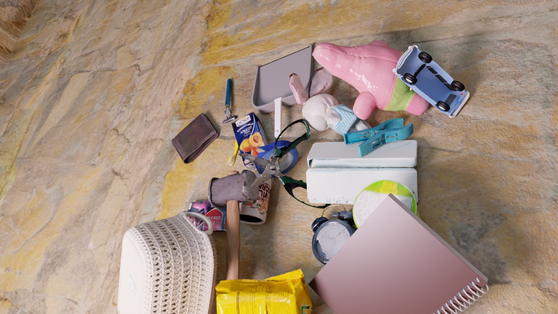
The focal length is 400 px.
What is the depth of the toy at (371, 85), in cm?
77.1
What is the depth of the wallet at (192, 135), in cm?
106.1
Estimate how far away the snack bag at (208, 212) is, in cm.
90.6
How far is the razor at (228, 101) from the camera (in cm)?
106.0
